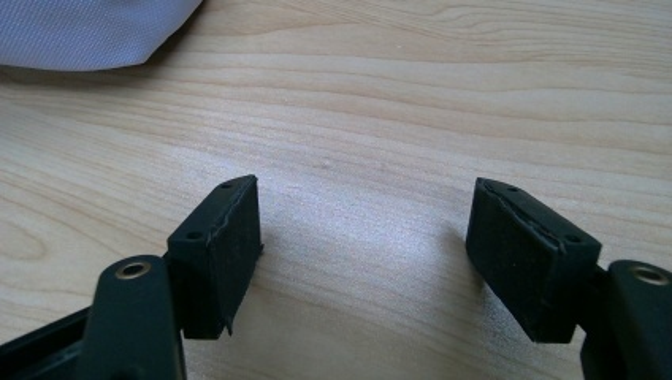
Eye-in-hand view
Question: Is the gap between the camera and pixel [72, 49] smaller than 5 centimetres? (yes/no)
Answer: No

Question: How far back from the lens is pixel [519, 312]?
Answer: 7.2 centimetres

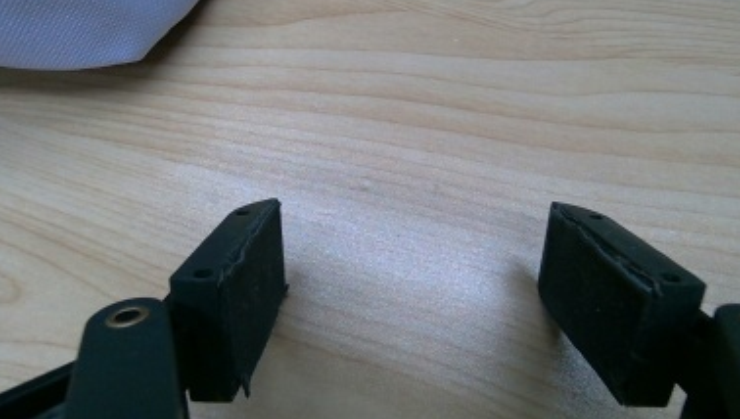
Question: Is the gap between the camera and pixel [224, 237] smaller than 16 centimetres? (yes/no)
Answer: Yes

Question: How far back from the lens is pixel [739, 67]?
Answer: 14.0 centimetres

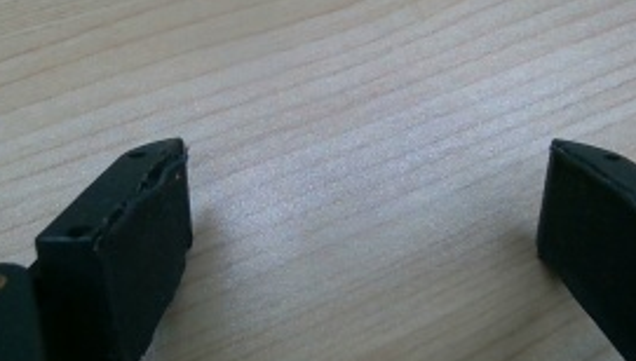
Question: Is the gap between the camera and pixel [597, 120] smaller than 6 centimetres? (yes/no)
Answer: No

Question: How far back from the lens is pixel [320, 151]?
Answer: 11.3 centimetres

